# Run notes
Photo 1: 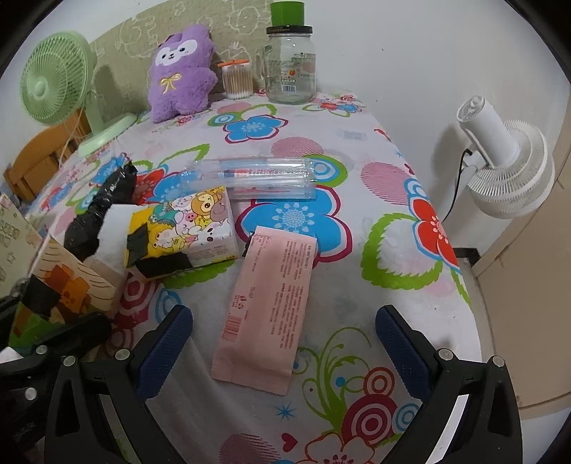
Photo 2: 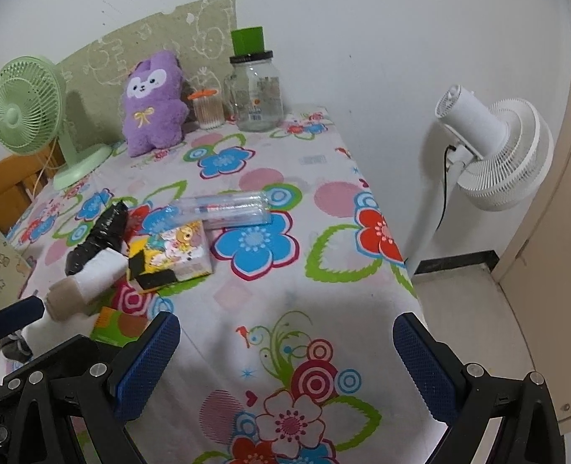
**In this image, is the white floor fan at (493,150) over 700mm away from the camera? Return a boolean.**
false

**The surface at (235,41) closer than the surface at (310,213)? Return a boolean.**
false

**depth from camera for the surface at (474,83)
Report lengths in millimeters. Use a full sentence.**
The picture puts the surface at (474,83) at a depth of 453mm.

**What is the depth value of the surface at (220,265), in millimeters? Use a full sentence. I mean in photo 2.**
The distance from the camera to the surface at (220,265) is 215mm.

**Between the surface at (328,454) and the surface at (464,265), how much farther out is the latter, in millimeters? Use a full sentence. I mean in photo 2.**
With the surface at (328,454) set to zero depth, the surface at (464,265) sits at 927mm.

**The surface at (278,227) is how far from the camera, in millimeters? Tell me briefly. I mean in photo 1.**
The scene depth at the surface at (278,227) is 151mm.

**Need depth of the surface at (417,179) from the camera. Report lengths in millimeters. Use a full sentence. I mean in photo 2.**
The distance from the camera to the surface at (417,179) is 670mm.

